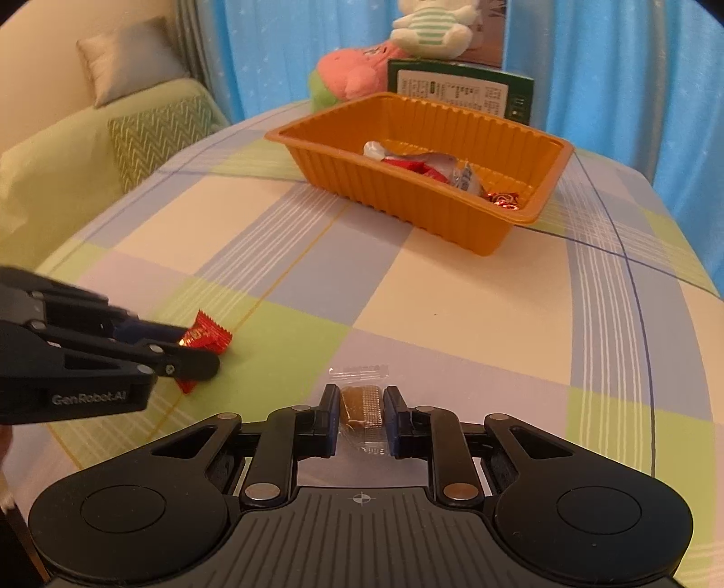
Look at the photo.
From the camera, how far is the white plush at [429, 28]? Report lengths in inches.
13.3 in.

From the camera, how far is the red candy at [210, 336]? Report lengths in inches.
7.5 in.

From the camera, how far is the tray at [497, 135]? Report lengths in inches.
13.2 in.

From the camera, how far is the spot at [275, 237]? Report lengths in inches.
11.4 in.

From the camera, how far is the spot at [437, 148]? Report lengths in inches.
15.5 in.

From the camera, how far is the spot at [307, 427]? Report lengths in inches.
3.6 in.

